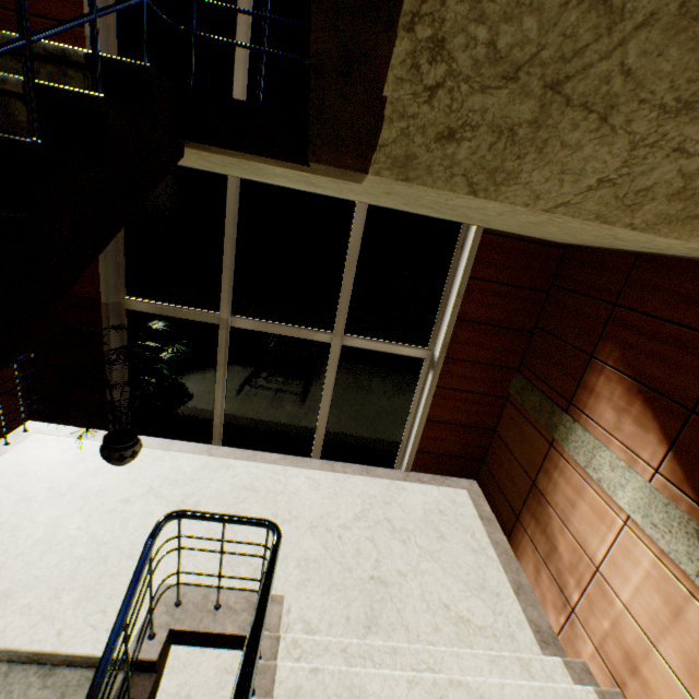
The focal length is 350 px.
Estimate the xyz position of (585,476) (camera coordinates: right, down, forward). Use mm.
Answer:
(2113, 1137, 3123)

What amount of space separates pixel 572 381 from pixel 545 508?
1318mm

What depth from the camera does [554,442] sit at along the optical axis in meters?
3.58

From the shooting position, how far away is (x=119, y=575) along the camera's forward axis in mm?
2949

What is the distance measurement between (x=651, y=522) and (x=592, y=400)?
1.05 metres

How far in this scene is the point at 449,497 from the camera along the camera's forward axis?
4586 millimetres

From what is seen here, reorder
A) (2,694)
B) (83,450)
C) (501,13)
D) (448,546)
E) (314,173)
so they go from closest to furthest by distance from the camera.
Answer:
(501,13), (314,173), (2,694), (448,546), (83,450)

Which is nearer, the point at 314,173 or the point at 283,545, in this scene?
the point at 314,173

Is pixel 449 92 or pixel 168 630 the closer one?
pixel 449 92

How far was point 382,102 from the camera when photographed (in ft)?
3.75

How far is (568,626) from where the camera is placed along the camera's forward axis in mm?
3049

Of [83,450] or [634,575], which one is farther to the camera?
[83,450]

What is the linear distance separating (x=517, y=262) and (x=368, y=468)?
3214 millimetres

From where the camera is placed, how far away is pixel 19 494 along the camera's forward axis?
3.48 m

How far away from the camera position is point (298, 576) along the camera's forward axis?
10.6 ft

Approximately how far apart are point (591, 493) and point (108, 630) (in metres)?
3.99

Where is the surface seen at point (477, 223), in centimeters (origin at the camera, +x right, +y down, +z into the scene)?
(119, -117, 323)

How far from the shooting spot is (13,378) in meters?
3.98

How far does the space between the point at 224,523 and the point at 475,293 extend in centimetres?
341

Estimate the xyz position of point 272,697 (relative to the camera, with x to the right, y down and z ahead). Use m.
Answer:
(-0.47, 2.12, 2.13)

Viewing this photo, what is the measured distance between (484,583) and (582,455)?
5.31 ft

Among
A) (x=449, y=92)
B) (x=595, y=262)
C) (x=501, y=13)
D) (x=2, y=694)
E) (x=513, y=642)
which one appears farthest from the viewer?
(x=595, y=262)

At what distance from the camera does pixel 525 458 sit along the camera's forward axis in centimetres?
399
